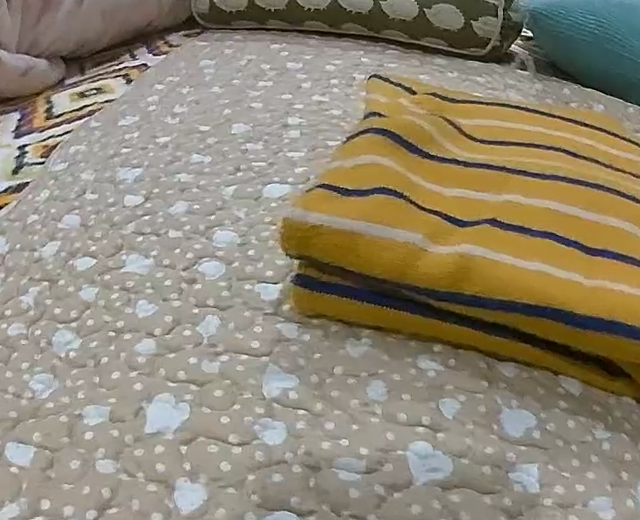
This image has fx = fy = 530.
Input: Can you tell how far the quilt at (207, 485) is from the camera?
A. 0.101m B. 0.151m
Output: B
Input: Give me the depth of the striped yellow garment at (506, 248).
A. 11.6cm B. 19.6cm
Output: B
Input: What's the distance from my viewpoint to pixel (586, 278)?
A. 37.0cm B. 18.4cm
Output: B
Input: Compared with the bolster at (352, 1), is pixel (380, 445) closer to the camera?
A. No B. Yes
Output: B
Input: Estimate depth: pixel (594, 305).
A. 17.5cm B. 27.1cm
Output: A
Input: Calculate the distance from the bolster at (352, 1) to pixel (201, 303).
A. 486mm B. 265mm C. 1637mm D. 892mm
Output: A
